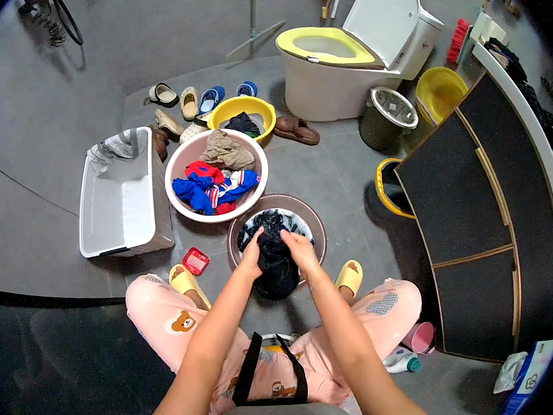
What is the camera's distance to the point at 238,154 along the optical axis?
787mm

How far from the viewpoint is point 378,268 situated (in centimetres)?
80.7

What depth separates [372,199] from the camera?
0.91m

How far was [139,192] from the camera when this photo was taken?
881 millimetres

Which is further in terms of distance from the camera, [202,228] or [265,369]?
[202,228]

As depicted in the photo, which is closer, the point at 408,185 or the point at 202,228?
the point at 408,185

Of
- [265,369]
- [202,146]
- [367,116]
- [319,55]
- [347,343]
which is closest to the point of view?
[347,343]

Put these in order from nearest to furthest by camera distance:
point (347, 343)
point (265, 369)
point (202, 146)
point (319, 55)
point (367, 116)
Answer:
point (347, 343)
point (265, 369)
point (319, 55)
point (202, 146)
point (367, 116)

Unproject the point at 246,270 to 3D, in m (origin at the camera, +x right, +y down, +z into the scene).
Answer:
(-0.065, 0.139, 0.453)

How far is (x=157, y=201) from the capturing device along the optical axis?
0.78 m

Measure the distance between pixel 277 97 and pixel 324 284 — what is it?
40.42 inches

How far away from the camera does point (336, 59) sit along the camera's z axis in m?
0.65

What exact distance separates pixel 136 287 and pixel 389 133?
1097mm

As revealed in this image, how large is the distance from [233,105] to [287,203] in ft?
1.77

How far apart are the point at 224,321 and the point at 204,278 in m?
0.42

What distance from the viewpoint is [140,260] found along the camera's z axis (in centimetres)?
69.7

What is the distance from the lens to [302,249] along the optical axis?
45.0cm

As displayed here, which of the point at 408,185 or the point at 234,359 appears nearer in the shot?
the point at 234,359

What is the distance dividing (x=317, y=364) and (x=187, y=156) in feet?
2.71

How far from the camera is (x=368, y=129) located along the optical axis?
0.96m

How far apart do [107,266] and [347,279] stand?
36.08 inches

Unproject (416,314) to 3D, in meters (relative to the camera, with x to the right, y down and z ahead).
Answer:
(0.289, 0.211, 0.320)

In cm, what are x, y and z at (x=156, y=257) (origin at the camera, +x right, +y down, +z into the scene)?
(-46.7, 19.8, 72.1)
